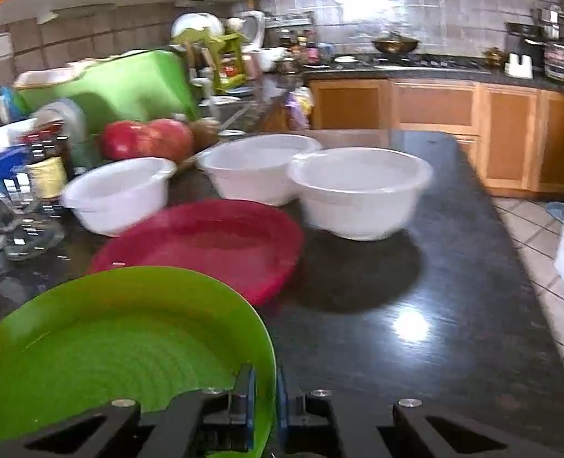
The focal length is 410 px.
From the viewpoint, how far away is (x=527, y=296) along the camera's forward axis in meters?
0.276

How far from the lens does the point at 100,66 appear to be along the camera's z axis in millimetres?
670

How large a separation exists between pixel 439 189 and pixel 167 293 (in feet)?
1.178

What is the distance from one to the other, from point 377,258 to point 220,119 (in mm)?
1250

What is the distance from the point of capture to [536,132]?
2.258 meters

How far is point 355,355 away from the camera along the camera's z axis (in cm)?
24.9

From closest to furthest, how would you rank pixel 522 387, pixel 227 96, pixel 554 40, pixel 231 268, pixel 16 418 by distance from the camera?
pixel 16 418
pixel 522 387
pixel 231 268
pixel 227 96
pixel 554 40

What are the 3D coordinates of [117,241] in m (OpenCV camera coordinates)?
(-0.163, 0.010, 0.384)

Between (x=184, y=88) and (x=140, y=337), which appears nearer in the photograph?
(x=140, y=337)

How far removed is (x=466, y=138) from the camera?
242.6 cm

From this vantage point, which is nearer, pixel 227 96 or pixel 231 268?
pixel 231 268

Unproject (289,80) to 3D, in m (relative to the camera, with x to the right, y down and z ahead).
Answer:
(0.048, -0.846, 2.220)

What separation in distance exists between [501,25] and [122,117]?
2.877 metres

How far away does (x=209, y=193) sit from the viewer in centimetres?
50.4

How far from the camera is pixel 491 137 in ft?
7.777

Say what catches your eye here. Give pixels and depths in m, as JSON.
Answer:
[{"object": "green tub", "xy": [125, 84], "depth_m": 0.699}, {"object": "magenta plate", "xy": [213, 243], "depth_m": 0.390}, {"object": "green plate", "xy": [103, 347], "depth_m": 0.181}]

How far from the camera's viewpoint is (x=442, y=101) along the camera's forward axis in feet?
7.687

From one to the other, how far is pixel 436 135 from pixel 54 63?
4.058ft
